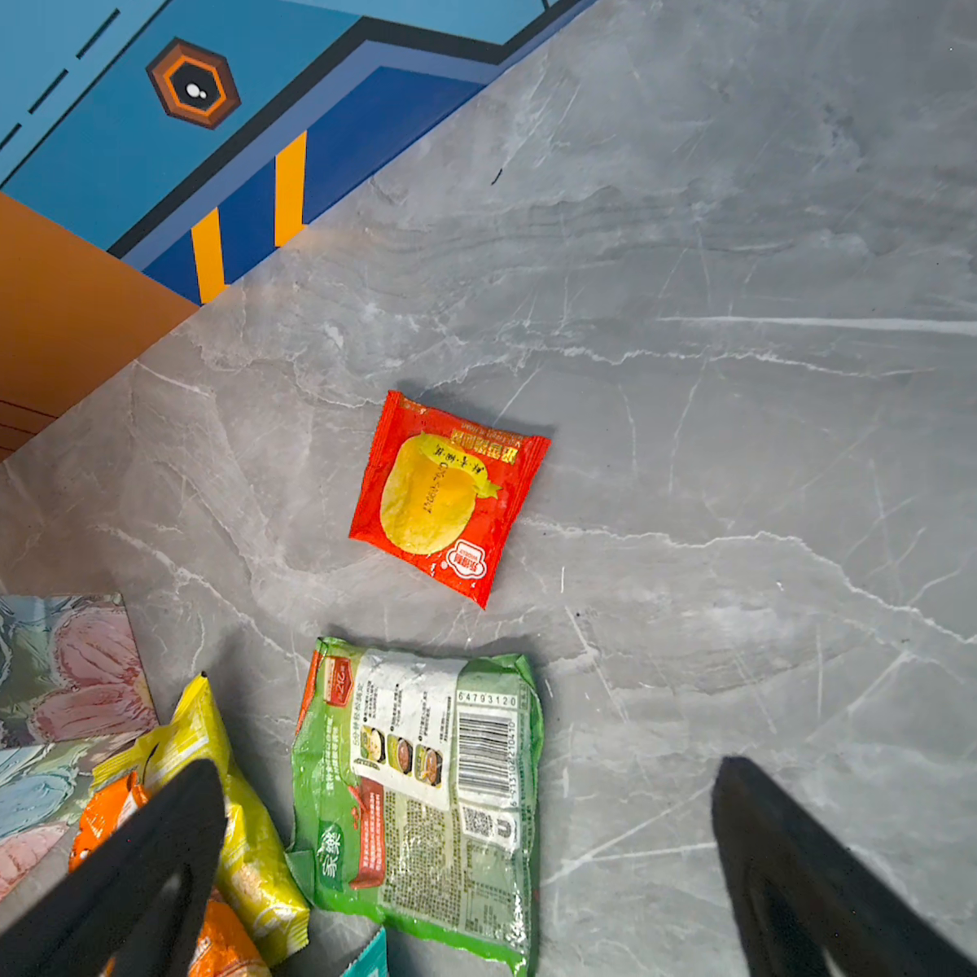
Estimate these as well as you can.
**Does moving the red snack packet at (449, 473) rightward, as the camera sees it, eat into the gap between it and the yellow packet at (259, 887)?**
No

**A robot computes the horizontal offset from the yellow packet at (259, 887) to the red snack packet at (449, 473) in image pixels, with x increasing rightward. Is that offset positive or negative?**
Positive

